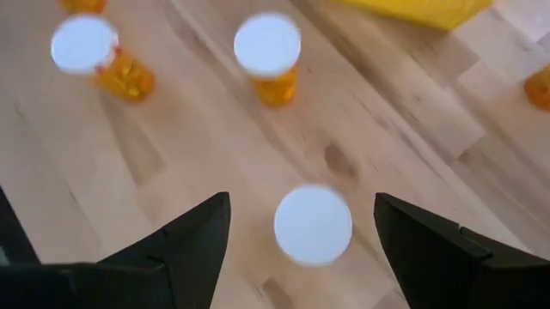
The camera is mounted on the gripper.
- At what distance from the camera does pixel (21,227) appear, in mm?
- The camera is 240 mm from pixel (21,227).
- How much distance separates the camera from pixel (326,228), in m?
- The depth is 0.160 m.
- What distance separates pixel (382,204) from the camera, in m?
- I'd say 0.097 m.
